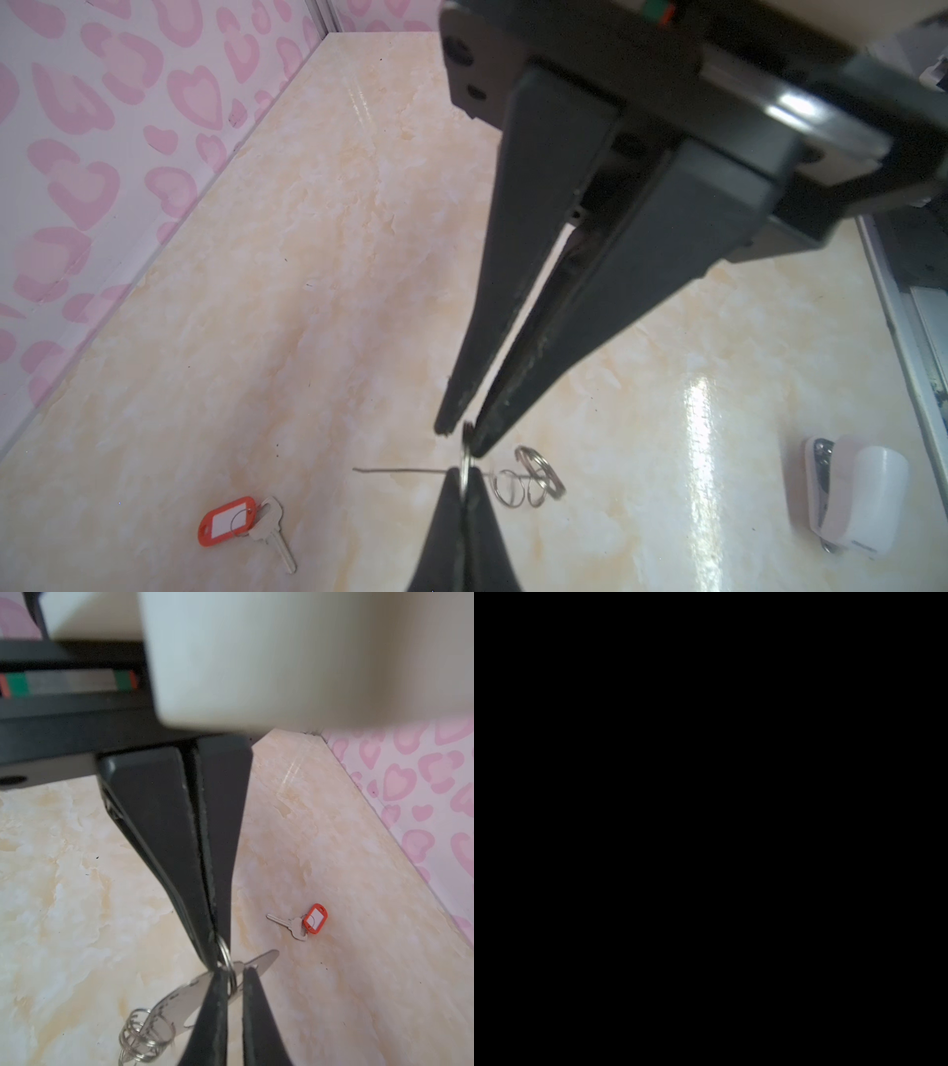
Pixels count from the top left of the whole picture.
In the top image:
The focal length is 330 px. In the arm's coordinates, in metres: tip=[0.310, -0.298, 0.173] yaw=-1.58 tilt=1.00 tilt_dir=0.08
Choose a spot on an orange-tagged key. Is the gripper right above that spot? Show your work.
Orange-tagged key: at (241, 524)
Spot straight below the gripper: (493, 497)
Offset right in the image ≈ -0.187 m
Offset up in the image ≈ -0.014 m
Image right, in the arm's axes = (cos(yaw), sin(yaw)) = (cos(-1.58), sin(-1.58)) = (-0.009, -1.000)
Image up, in the arm's axes = (-sin(yaw), cos(yaw)) = (1.000, -0.009)
Move = offset right × image right + offset up × image up = -0.187 × (-0.009, -1.000) + (-0.014) × (1.000, -0.009) = (-0.012, 0.187) m
Target = tip + move = (0.310, -0.298) + (-0.012, 0.187) = (0.298, -0.111) m
Length of the move = √((-0.012)² + 0.187²) = 0.187 m
Lined up (within 0.02 m)? 0.187 ≥ 0.02, so no
